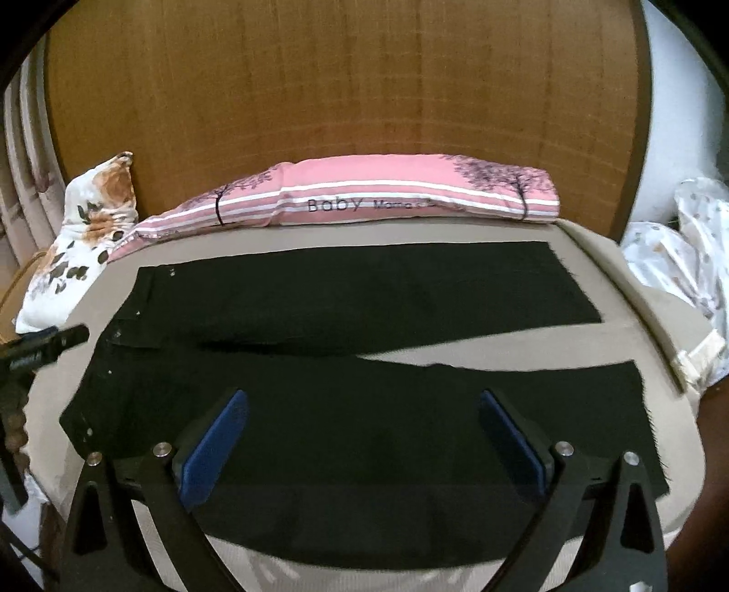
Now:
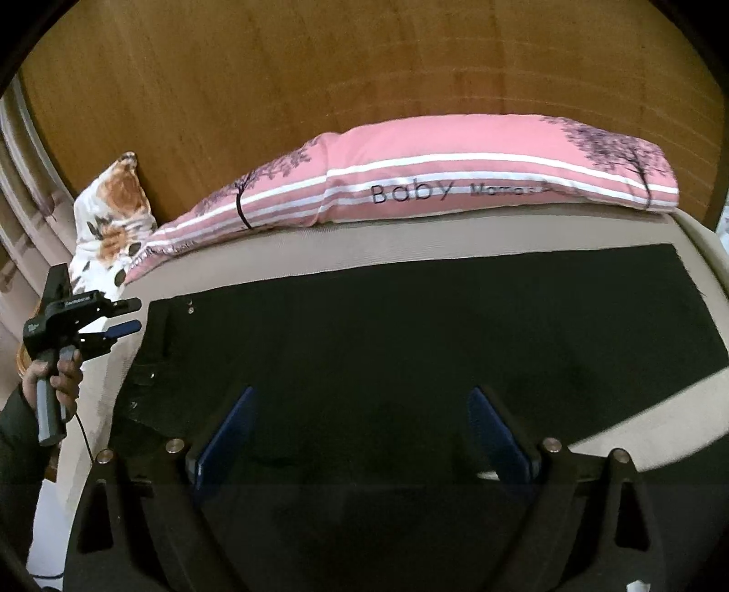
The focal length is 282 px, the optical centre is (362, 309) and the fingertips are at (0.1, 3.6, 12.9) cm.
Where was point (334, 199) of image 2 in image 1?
[283, 207]
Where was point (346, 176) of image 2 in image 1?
[293, 192]
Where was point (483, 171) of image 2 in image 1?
[383, 192]
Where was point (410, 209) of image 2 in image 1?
[332, 216]
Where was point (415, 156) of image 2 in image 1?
[339, 181]
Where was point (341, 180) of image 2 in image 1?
[289, 194]
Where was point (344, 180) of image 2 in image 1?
[291, 194]
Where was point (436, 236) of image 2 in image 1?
[346, 234]
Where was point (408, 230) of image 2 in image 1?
[329, 231]
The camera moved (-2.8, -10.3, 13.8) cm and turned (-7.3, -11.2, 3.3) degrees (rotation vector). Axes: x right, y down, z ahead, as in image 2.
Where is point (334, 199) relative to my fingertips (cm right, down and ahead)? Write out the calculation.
In image 1: (283, 207)
Lens distortion: too large to triangulate
Depth by eye ≈ 32.2 cm
Right of the camera ≈ -3.4 cm
Down from the camera ≈ -13.3 cm
From the fingertips = (right, down, depth) - fingertips = (-3.4, -13.3, 32.2) - (0.1, 3.6, 12.9) = (-3.5, -16.9, 19.3) cm
Between the fingers? no
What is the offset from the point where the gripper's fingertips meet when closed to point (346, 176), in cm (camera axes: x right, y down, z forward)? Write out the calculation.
In image 1: (293, 192)
Lens distortion: too large to triangulate
Depth by eye ≈ 30.1 cm
Right of the camera ≈ -1.8 cm
Down from the camera ≈ -15.4 cm
From the fingertips = (right, down, depth) - fingertips = (-1.8, -15.4, 30.1) - (0.1, 3.6, 12.9) = (-1.9, -19.0, 17.2) cm
Between the fingers? no
